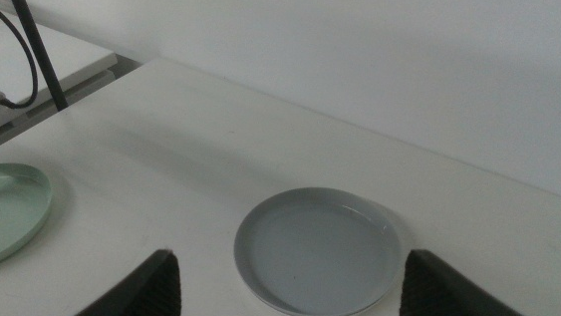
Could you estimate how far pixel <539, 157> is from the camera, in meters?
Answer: 0.575
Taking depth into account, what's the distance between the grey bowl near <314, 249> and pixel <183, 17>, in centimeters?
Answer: 51.1
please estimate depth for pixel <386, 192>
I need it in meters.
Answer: 0.588
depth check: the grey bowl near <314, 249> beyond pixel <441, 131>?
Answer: no
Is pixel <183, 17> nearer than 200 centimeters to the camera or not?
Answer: yes
